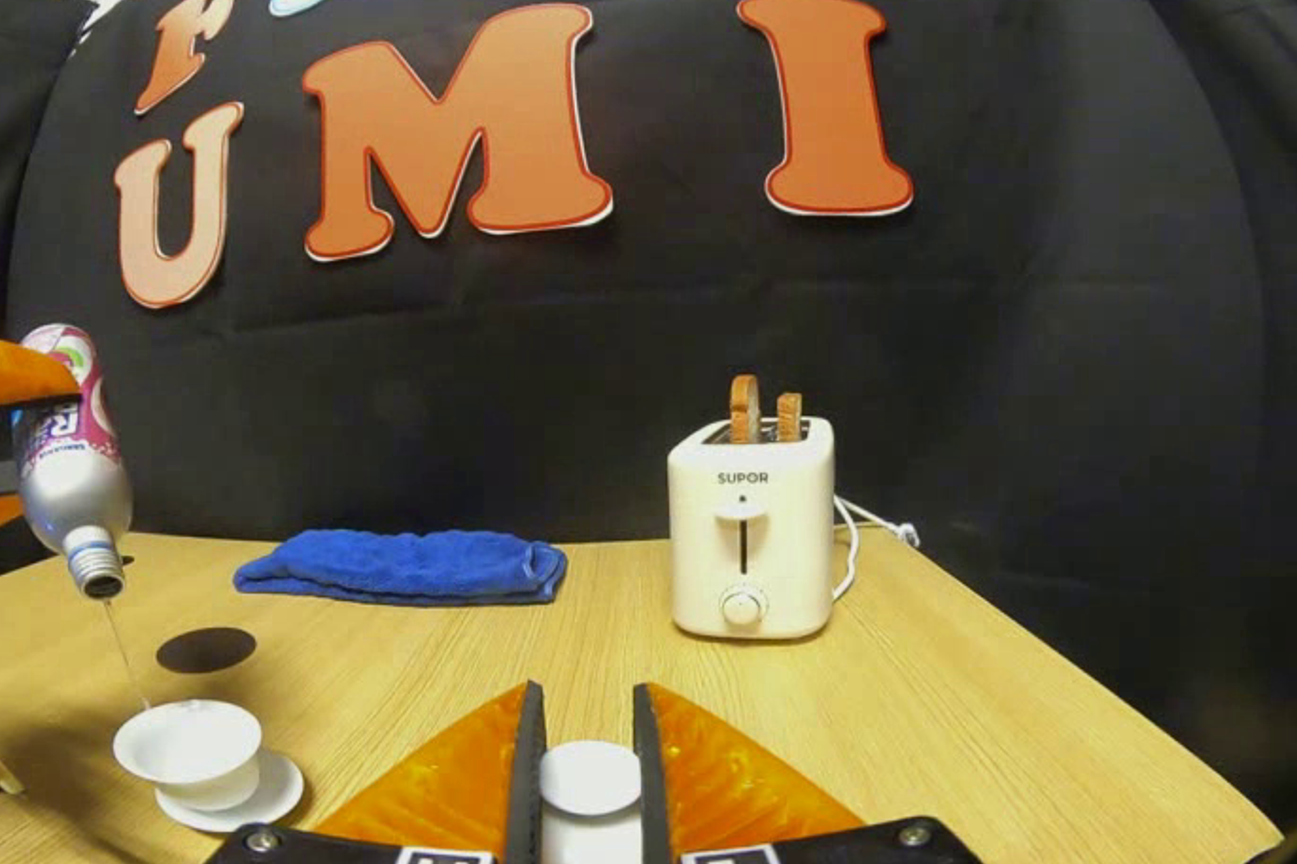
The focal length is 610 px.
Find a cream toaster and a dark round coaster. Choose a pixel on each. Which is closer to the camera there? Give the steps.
Cream toaster: pixel (751, 524), depth: about 39.9 cm
Dark round coaster: pixel (207, 651), depth: about 44.1 cm
Depths: 39.9 < 44.1
Answer: cream toaster
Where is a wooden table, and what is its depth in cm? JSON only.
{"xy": [972, 789], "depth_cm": 19.7}
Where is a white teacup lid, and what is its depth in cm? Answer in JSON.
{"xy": [590, 776], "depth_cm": 11.0}
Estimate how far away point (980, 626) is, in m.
0.354
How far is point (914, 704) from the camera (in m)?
0.288
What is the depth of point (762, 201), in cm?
55.6
